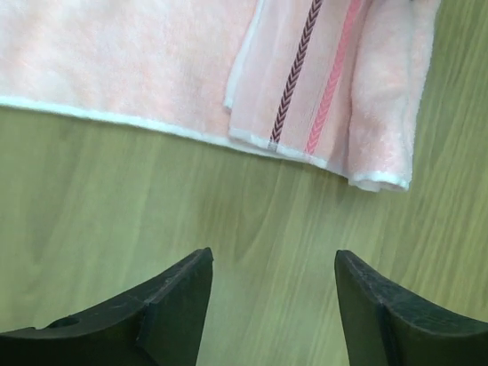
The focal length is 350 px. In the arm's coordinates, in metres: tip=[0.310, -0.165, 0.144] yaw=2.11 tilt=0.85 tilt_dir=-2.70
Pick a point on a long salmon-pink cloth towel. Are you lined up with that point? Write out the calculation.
Long salmon-pink cloth towel: pixel (315, 82)
Where the gripper would land if lowered straight down: (260, 230)
Offset right in the picture ≈ 0.041 m
Offset up in the picture ≈ 0.114 m
Picture right, in the arm's axes = (cos(yaw), sin(yaw)) = (cos(2.11), sin(2.11)) = (-0.513, 0.858)
Picture up, in the arm's axes = (-sin(yaw), cos(yaw)) = (-0.858, -0.513)
Move = offset right * picture right + offset up * picture up = 0.041 * (-0.513, 0.858) + 0.114 * (-0.858, -0.513) = (-0.119, -0.023) m
Target = tip + move = (0.310, -0.165) + (-0.119, -0.023) = (0.191, -0.188) m
Length of the move = sqrt((-0.119)^2 + (-0.023)^2) = 0.121 m
Lined up (within 0.02 m)? 0.121 >= 0.02, so no
